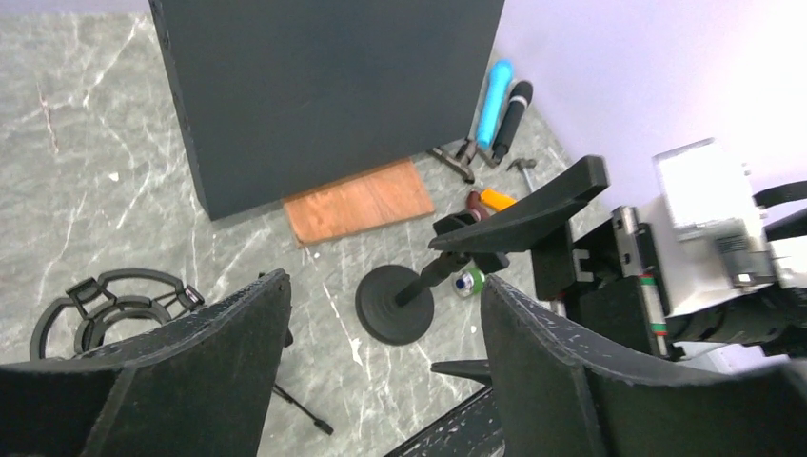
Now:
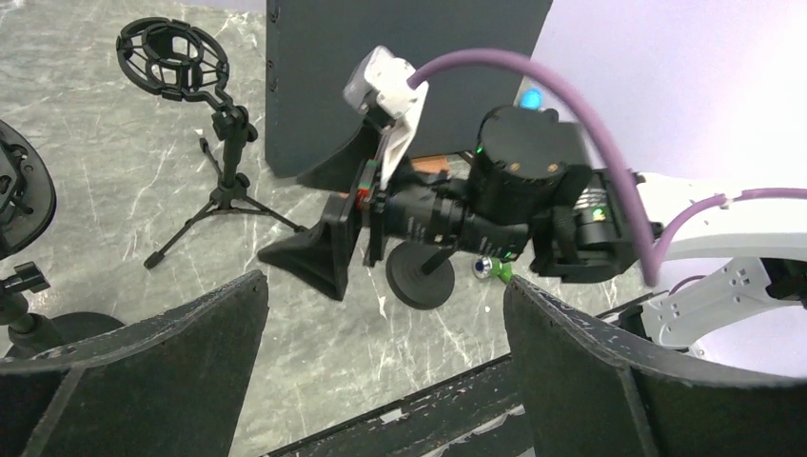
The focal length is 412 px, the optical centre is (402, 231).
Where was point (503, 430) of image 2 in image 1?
out of view
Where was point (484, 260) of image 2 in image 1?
[465, 277]
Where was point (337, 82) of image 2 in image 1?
[265, 105]
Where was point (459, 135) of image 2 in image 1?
[423, 132]
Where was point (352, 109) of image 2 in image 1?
[292, 128]
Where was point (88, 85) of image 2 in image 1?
out of view
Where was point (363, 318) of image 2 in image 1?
[335, 369]
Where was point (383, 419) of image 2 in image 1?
out of view
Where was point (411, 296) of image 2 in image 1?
[387, 334]
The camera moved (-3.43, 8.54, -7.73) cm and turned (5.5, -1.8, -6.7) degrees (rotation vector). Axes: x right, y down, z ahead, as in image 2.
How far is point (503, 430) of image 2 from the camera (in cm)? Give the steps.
In image 1: out of view, so can't triangulate
Depth by eye ≈ 55.5 cm
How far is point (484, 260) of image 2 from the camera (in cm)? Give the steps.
In image 1: (465, 277)
Lens distortion: small
With the camera's turn undone = (465, 277) rotated by (-5.5, 1.8, 6.7) degrees = (471, 326)
Disparity in y = 326 − 260 = 66 px
Pixels from centre = 326 − 231 = 95 px
Depth = (focal length × move down − pixels from centre × move ahead) ÷ disparity = (412 × 8.54 − 95 × (-7.73)) ÷ 66 = (3518.48 − (-734.35)) ÷ 66 = 4252.83 ÷ 66 = 64.4 cm
